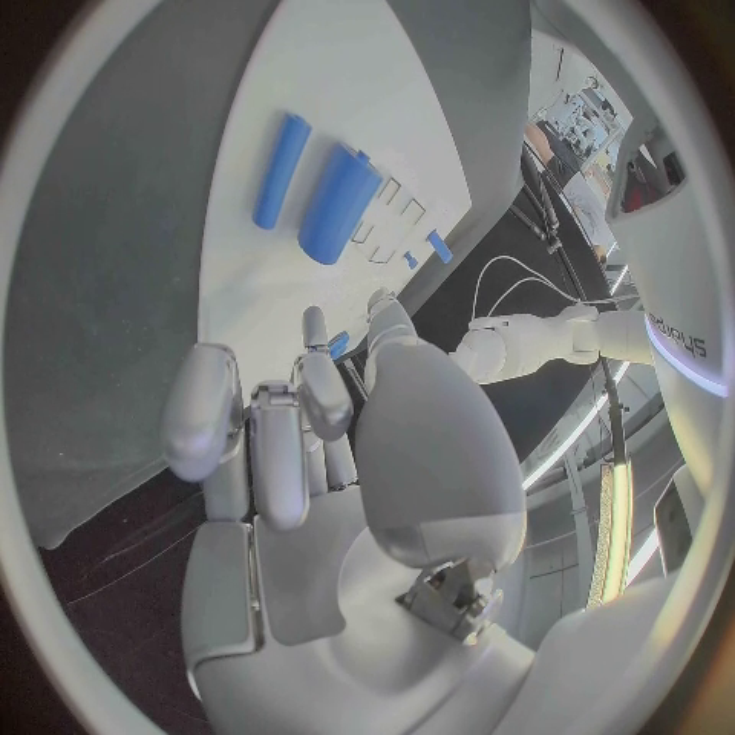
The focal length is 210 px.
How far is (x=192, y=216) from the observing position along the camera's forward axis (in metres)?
0.075

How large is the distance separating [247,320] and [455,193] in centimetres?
29.0

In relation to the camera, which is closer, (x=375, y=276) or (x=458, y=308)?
(x=375, y=276)

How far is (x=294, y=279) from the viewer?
0.169m

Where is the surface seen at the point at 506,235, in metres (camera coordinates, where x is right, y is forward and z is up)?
(0.520, 0.566, 0.372)

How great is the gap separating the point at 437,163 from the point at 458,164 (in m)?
0.049

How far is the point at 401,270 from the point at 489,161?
20.0 cm

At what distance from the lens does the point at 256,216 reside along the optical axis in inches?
3.67

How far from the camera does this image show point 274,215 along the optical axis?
0.096 m

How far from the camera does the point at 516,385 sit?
0.824 m

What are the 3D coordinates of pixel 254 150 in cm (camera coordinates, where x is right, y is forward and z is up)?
(-5.1, 7.2, 8.4)

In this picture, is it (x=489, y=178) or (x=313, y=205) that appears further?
(x=489, y=178)

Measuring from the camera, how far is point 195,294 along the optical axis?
11.0 centimetres

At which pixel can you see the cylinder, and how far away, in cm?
[339,204], 10.6 cm

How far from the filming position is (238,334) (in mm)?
165

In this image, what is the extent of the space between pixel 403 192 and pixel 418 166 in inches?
1.29

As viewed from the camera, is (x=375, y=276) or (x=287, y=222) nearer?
(x=287, y=222)

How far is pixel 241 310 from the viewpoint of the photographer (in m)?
0.148
